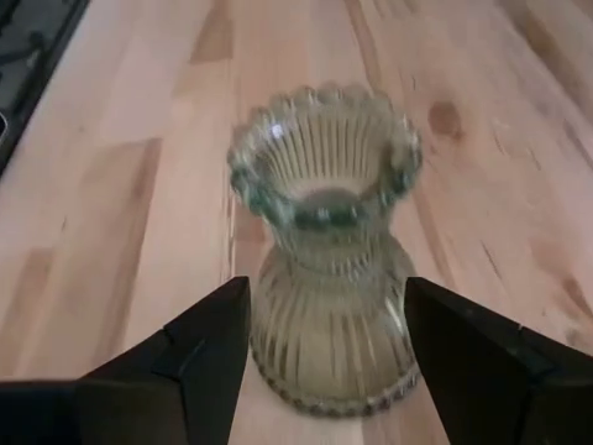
How much distance separates the camera from the spot at (74,276), in inches? Reply in plain English. -> Measured from the camera, the spot at (74,276) is 7 inches away.
How far is the spot at (74,276) located from the spot at (164,25), in inches? Reply in plain English. -> Straight-line distance, the spot at (74,276) to the spot at (164,25): 9 inches.
Please tell me the depth of the spot at (462,124) as seen from the camera. In inches, please. Reply in plain English. -> The distance from the camera to the spot at (462,124) is 8 inches.
Find the distance between the spot at (164,25) and the camera. In inches, please. Reply in plain English. -> The distance from the camera to the spot at (164,25) is 13 inches.
how far between the spot at (209,51) and the spot at (462,124)
In inches, please. Reply in plain English. -> The distance from the spot at (209,51) to the spot at (462,124) is 7 inches.
Tell me the distance from the camera to the spot at (209,51). In inches, please. Reply in plain English. -> Relative to the camera, the spot at (209,51) sits at a depth of 11 inches.
